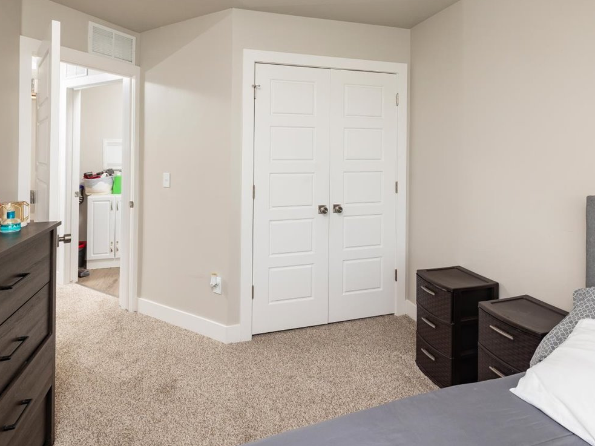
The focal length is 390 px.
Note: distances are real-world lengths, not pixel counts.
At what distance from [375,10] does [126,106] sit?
224cm

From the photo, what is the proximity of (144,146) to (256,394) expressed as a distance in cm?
231

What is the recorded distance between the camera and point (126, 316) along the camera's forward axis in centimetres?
345

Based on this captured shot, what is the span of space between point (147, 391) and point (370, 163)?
2.35m

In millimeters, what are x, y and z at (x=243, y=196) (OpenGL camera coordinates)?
(-418, 200, -2978)

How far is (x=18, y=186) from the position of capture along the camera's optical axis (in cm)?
267

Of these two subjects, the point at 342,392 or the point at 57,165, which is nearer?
the point at 57,165

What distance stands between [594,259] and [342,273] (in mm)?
1845

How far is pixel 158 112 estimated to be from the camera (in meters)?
3.31

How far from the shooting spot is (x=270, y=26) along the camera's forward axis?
116 inches

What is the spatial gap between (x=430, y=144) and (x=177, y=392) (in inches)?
101

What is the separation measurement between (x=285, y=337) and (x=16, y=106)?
251cm

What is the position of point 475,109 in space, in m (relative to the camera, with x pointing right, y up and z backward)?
(1.22, 0.78, -2.66)

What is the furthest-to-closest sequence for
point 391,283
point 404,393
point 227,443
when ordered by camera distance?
point 391,283 → point 404,393 → point 227,443

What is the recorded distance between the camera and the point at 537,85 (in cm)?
218

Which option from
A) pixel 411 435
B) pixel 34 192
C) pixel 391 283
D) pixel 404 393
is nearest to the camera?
pixel 411 435

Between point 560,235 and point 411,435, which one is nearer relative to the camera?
point 411,435

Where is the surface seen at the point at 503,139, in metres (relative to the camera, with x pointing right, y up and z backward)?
(1.29, 0.53, -2.44)

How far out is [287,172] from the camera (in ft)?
10.2

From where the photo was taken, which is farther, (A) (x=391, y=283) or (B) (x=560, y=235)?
(A) (x=391, y=283)

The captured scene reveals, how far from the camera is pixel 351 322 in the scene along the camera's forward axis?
3.35 m

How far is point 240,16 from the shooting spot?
2.87m

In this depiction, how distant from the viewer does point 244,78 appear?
2.90 metres
